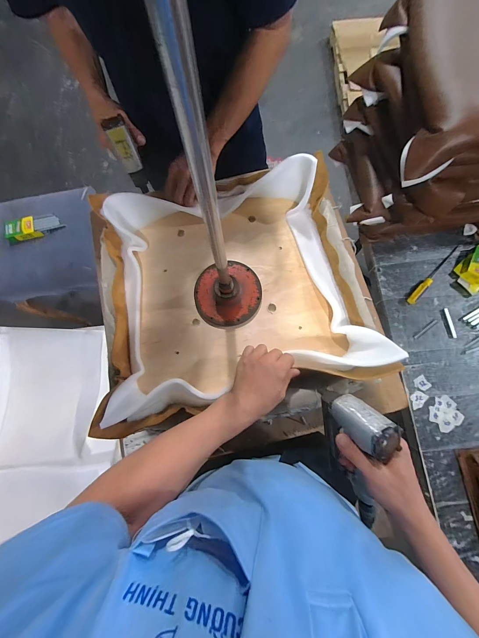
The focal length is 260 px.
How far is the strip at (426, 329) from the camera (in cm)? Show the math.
Endpoints: (414, 339), (437, 319)
Actual size ≈ 10.3 cm
Size in pixels = √((437 − 414)² + (339 − 319)²) = 30 px
Depth = focal length × actual size / size in pixels = 260 × 10.3 / 30 = 89.3 cm
